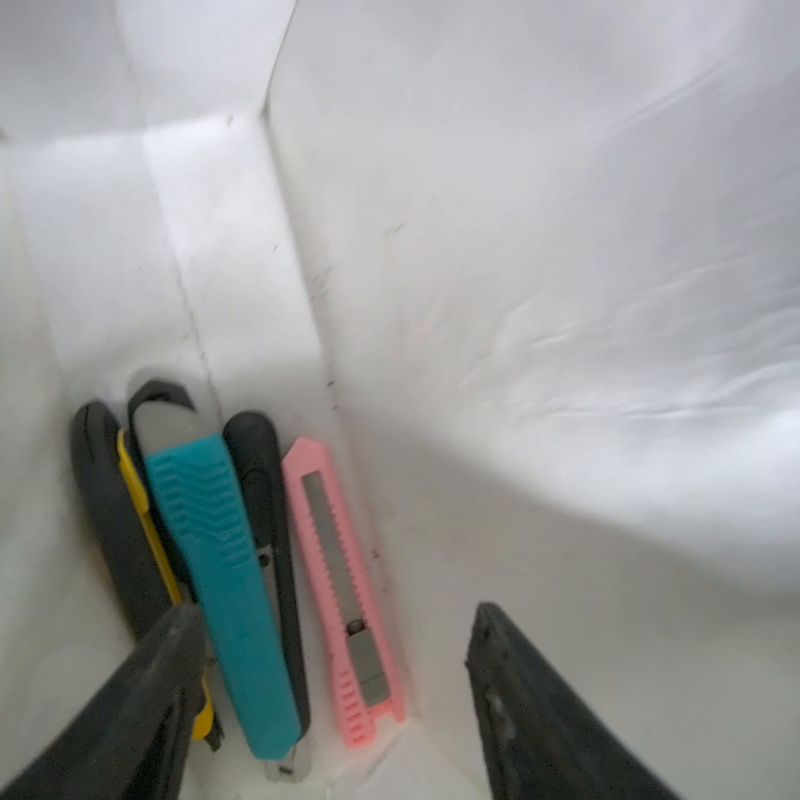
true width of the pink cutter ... 1 in
